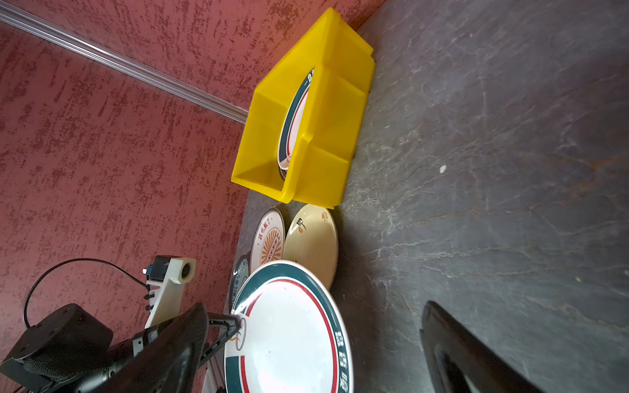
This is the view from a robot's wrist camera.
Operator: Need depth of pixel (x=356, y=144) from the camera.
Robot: 33.1 centimetres.
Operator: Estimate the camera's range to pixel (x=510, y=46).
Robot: 18.8 centimetres.
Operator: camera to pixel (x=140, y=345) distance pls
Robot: 25.2 centimetres.
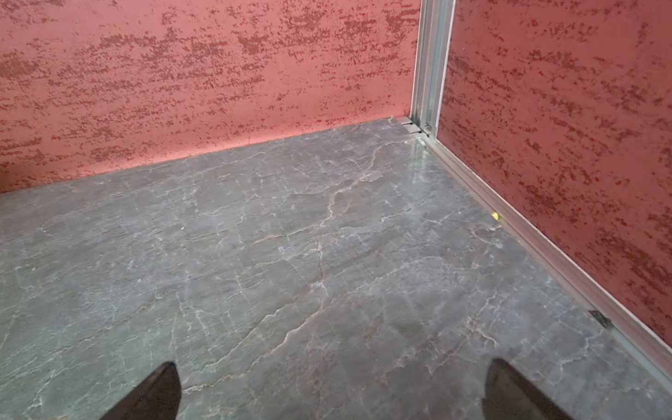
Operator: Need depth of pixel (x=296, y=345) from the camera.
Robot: 21.5 centimetres.
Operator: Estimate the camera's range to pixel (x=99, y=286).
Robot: 25.8 centimetres.
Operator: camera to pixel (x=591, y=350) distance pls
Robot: 20.4 centimetres.
